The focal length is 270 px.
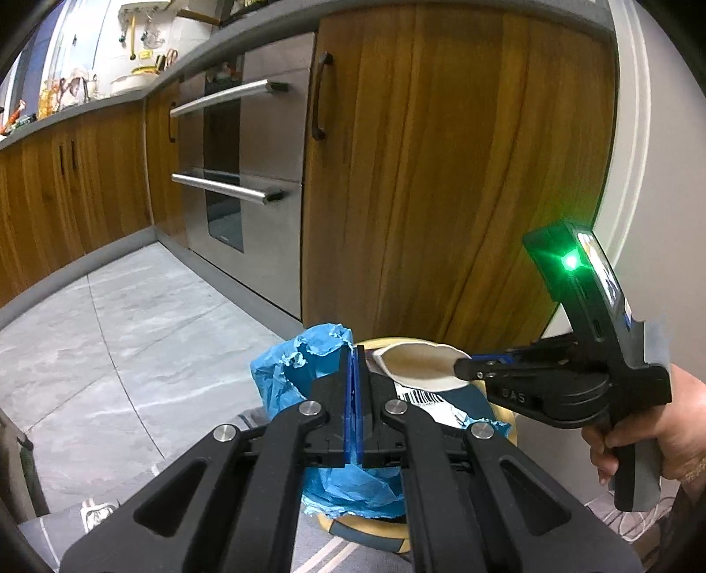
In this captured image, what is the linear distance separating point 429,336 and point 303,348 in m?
0.333

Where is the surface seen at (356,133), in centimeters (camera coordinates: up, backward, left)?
(22.9, -35.2, -1.1)

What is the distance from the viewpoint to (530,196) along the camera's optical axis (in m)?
0.257

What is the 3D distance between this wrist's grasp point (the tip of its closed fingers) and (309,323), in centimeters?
48.4

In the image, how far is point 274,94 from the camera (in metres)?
0.392

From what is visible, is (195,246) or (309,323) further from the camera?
(195,246)

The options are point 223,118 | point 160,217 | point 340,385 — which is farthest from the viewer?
point 160,217

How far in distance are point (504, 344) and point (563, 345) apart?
0.733 ft

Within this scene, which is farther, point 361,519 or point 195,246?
point 195,246

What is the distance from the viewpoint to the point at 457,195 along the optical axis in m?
0.313

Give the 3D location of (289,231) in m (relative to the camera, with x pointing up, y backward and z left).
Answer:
(0.116, -0.518, 0.119)

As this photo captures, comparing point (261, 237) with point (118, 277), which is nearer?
point (261, 237)

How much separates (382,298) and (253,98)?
0.472 m

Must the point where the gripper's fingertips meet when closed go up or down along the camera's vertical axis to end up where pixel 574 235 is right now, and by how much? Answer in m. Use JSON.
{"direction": "up", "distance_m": 0.061}

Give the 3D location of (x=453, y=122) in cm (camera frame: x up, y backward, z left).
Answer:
(20.6, -27.1, -12.8)

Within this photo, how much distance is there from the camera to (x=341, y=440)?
0.219 feet

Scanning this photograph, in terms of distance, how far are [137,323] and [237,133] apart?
660 mm

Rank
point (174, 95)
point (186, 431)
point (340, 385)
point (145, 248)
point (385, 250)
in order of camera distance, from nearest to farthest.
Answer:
point (340, 385), point (385, 250), point (186, 431), point (174, 95), point (145, 248)

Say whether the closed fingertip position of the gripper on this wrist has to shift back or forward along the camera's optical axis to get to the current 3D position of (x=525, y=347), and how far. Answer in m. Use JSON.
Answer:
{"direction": "forward", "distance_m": 0.058}

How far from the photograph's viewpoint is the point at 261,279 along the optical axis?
0.651 meters

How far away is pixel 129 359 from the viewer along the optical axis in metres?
0.561

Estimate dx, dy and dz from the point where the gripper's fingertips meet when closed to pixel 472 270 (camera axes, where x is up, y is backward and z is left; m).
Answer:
(0.061, -0.212, -0.168)

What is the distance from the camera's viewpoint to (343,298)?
1.665 ft

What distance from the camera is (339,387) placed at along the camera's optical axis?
0.091 m

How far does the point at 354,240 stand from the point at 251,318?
486 mm

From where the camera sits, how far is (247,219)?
1.919 feet
